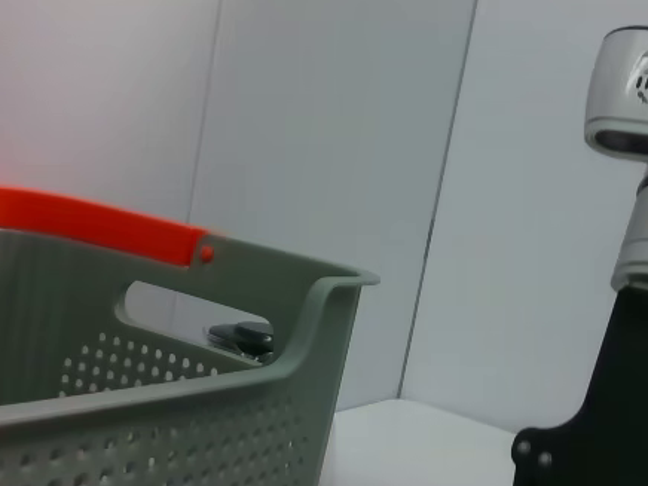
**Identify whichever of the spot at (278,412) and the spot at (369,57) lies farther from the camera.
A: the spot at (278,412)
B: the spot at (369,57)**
B

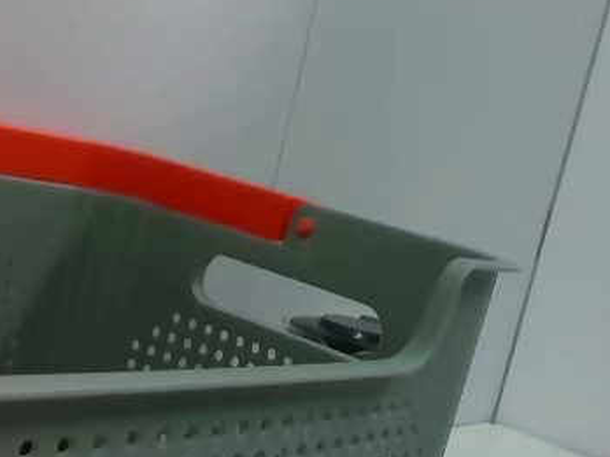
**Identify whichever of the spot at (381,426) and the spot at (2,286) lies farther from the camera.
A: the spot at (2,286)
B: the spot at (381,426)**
A

